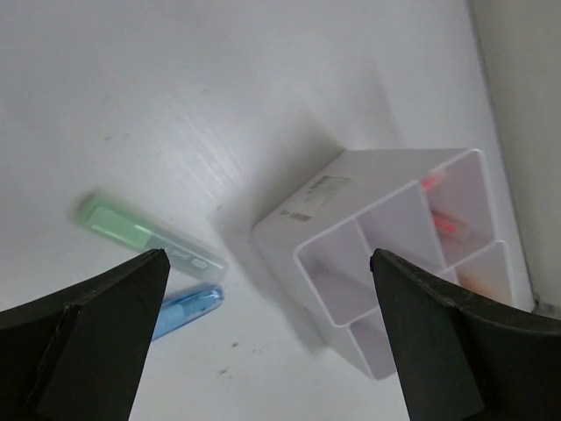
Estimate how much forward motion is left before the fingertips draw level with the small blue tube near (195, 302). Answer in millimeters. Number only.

39

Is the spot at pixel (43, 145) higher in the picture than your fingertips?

yes

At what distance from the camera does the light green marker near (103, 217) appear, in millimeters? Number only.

235

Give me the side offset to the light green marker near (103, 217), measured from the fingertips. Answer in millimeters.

left 118

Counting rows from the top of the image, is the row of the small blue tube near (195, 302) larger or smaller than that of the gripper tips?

larger

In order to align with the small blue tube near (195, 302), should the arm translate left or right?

left

